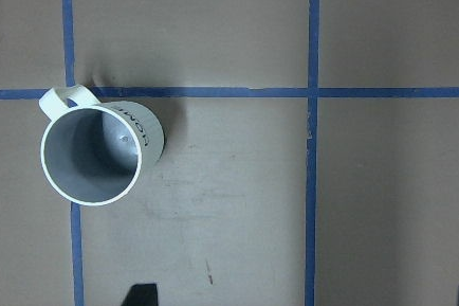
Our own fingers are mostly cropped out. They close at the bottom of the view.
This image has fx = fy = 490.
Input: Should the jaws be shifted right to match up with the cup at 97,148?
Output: No.
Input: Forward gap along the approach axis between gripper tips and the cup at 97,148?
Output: Approximately 334 millimetres.
